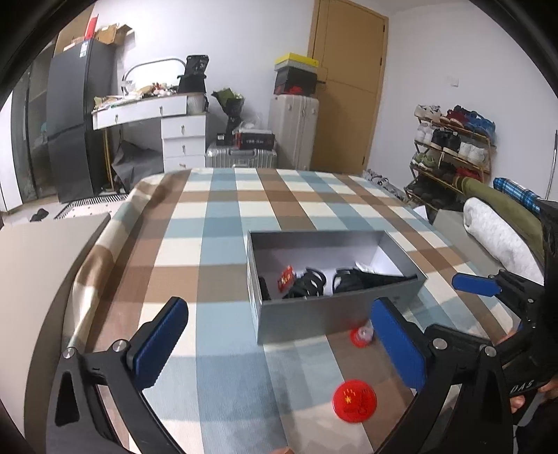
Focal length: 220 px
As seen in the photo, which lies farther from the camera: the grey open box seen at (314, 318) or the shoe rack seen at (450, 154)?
the shoe rack
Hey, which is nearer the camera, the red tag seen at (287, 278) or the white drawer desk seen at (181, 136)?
the red tag
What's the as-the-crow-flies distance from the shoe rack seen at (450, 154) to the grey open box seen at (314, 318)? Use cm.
152.5 cm
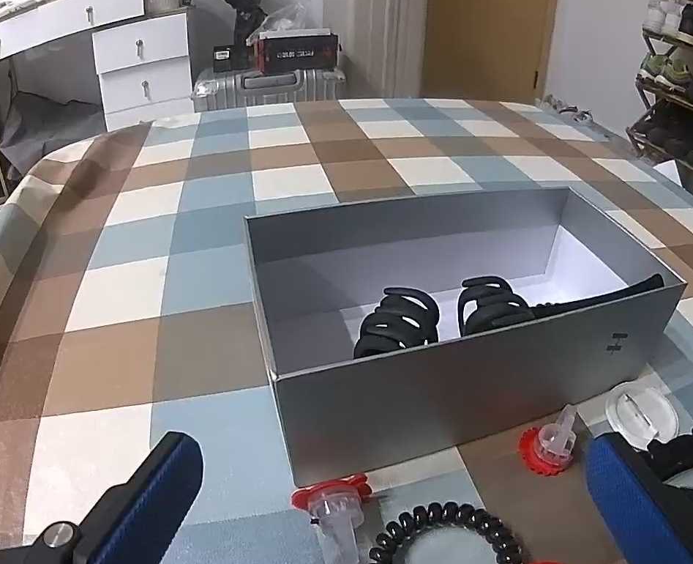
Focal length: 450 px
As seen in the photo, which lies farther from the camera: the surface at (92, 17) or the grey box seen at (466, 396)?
the surface at (92, 17)
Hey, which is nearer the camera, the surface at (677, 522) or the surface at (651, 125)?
the surface at (677, 522)
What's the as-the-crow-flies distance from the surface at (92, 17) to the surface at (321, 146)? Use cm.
131.5 cm
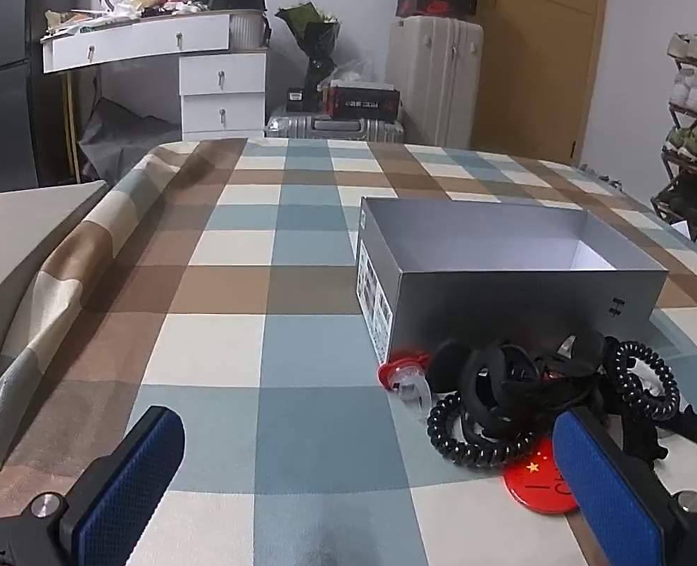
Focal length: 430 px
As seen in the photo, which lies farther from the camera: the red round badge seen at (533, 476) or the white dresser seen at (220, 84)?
the white dresser
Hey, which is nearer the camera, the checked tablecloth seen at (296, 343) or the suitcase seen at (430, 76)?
the checked tablecloth
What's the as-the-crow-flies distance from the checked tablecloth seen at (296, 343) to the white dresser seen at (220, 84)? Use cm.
154.7 cm
